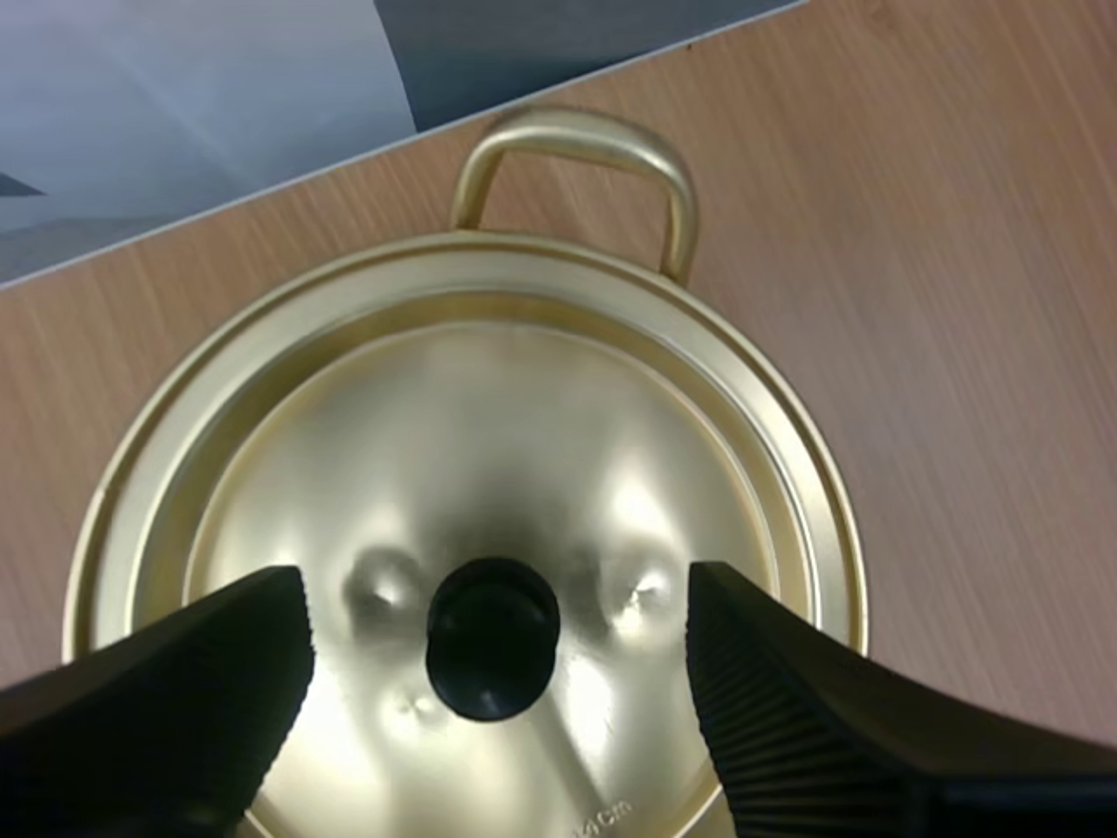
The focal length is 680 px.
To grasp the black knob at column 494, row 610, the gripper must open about 24mm.
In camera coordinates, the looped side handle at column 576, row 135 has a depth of 134mm.
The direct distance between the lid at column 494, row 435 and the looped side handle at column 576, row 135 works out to 67mm.
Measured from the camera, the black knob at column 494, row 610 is 125mm away.
